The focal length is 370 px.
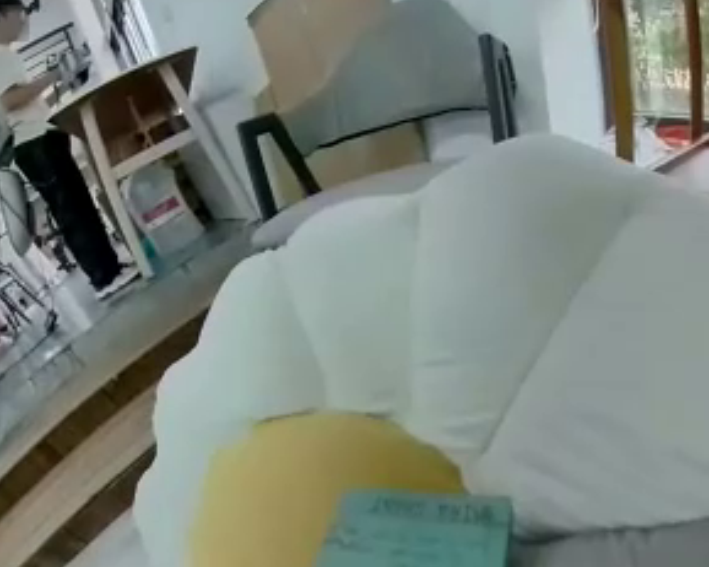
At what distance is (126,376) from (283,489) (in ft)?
3.157

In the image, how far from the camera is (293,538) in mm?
345

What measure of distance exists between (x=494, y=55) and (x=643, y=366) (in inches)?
19.88

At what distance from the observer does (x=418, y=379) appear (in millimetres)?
456

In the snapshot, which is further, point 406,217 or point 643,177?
point 406,217

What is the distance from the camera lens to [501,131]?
55.1cm

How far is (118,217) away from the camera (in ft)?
4.732

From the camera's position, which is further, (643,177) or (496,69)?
(496,69)

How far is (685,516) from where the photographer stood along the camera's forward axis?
15.3 centimetres

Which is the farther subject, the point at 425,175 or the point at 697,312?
the point at 425,175

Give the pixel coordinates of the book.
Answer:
[415, 536]

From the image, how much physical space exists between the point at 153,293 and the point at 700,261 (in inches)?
64.66

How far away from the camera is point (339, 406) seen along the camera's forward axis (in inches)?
21.74

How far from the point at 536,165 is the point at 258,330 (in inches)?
17.93

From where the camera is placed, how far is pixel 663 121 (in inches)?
26.63

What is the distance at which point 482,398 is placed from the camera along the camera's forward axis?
365 mm

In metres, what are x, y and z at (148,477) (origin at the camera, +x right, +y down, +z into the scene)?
(-0.387, 0.322, 0.578)

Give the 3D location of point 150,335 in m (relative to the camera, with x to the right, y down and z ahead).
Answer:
(-0.716, 0.148, 1.254)
